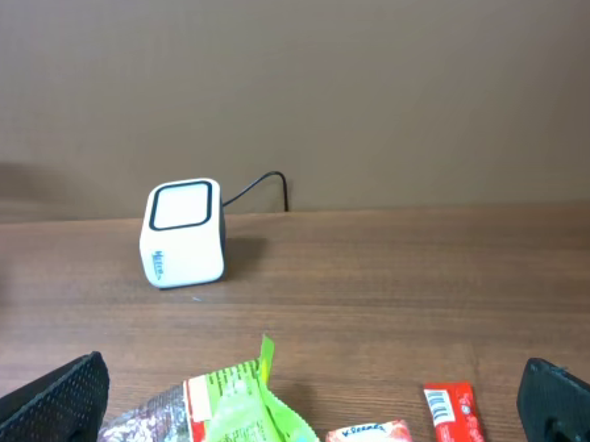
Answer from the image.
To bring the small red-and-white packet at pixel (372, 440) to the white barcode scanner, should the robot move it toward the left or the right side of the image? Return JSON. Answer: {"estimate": "left"}
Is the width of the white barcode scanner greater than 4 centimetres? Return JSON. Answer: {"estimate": true}
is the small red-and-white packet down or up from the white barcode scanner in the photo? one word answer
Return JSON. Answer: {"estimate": "down"}
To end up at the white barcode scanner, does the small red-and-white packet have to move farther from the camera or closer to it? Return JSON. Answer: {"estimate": "farther"}
